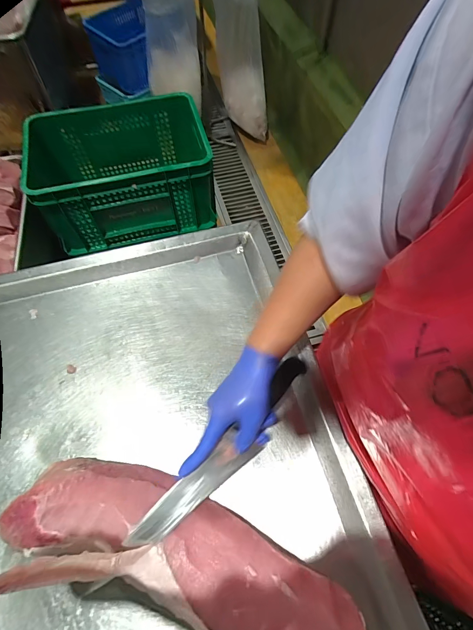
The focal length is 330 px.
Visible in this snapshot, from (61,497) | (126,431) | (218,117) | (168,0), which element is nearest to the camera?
(61,497)

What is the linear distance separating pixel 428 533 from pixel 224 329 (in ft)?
1.250

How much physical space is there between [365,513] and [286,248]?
149.7 centimetres

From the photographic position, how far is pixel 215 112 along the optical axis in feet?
7.371

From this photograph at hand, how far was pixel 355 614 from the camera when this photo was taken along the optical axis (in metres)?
0.393

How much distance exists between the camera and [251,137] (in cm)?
208.6

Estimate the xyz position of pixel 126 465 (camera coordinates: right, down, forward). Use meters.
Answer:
(-0.156, 0.214, 0.467)

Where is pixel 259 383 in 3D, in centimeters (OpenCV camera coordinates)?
(2.8, 8.4, 40.7)

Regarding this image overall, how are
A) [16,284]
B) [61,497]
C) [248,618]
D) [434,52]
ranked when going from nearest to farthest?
1. [434,52]
2. [248,618]
3. [61,497]
4. [16,284]

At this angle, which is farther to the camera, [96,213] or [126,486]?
[96,213]

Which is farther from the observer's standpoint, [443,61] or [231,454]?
[231,454]

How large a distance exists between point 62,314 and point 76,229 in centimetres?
50.9

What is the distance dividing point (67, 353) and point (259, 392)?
1.142ft

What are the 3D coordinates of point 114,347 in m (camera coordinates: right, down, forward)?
(-0.208, 0.055, 0.564)

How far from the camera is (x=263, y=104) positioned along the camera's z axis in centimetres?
202.6

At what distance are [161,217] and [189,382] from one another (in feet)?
2.181

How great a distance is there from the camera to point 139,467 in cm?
47.2

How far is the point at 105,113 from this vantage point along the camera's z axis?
3.340 ft

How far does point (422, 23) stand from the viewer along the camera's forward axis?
23.9 cm

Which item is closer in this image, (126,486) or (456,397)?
(456,397)

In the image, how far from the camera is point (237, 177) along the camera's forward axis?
2026 mm

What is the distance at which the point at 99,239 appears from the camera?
3.411ft

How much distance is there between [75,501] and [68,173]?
111.0 cm
